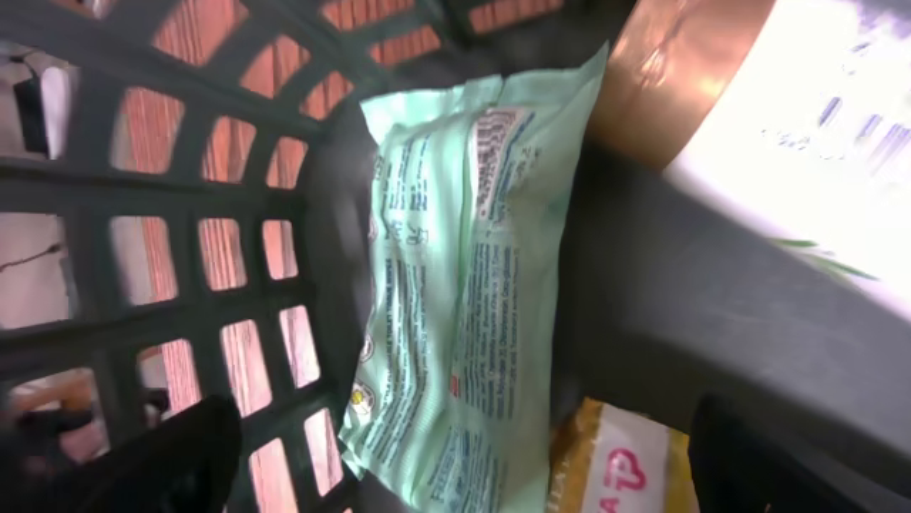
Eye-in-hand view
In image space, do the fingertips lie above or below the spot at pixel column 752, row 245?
Below

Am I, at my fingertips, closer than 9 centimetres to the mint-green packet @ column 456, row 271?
Yes

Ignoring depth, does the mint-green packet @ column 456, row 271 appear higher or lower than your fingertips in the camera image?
Higher

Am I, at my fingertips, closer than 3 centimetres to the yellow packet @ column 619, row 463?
No

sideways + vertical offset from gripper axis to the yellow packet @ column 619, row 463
Right: 4.0 centimetres, down: 2.1 centimetres

